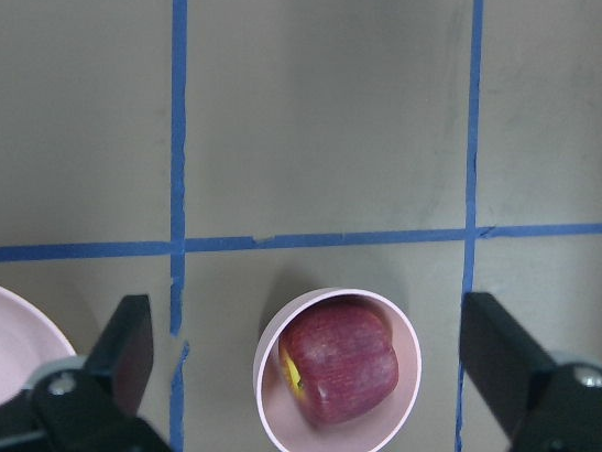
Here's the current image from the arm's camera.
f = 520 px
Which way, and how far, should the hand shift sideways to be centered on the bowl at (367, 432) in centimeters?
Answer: 5.6 centimeters right
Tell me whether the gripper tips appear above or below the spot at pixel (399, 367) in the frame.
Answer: Above
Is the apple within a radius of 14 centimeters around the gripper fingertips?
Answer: Nope
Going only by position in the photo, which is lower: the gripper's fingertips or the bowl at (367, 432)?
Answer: The bowl at (367, 432)
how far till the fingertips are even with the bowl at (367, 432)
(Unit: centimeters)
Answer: 17.7 centimeters
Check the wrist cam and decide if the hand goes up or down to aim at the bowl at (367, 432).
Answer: Down
